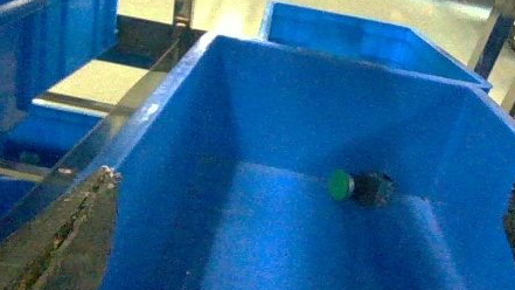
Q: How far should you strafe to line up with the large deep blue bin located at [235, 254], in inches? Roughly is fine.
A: Just about 2in left.
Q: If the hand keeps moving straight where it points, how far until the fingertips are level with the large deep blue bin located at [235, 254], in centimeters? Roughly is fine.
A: About 25cm, forward only.
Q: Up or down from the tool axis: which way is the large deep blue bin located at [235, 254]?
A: You'd move down.
